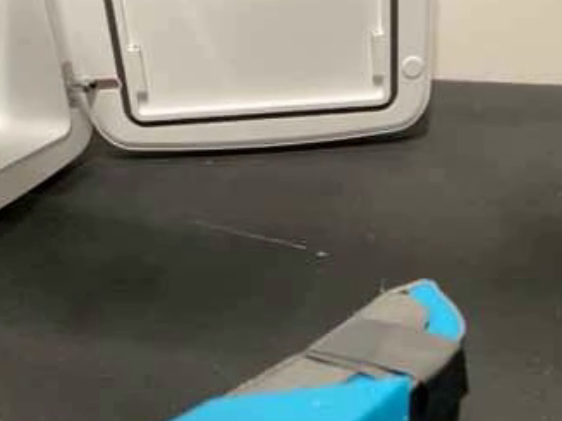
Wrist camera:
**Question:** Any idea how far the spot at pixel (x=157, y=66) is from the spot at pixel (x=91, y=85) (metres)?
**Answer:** It comes to 0.054 metres.

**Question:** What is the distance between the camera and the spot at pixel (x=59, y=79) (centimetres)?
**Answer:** About 60.8 centimetres.

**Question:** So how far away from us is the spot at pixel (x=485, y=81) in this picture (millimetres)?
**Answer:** Close to 747 millimetres.

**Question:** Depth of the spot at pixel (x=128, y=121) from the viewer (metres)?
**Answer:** 0.621 metres from the camera.

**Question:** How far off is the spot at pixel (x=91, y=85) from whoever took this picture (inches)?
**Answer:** I'd say 24.2 inches.

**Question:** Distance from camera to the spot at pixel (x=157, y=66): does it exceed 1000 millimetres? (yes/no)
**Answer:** no

